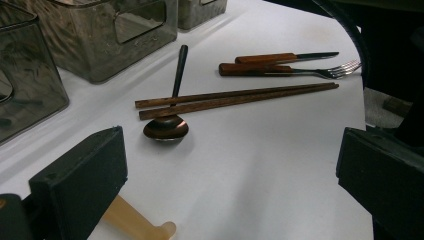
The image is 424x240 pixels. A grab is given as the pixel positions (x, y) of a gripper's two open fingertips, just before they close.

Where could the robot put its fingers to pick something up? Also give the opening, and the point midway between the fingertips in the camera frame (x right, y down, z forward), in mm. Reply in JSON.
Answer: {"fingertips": [[247, 54], [269, 83]], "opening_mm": 69, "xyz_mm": [60, -69, 285]}

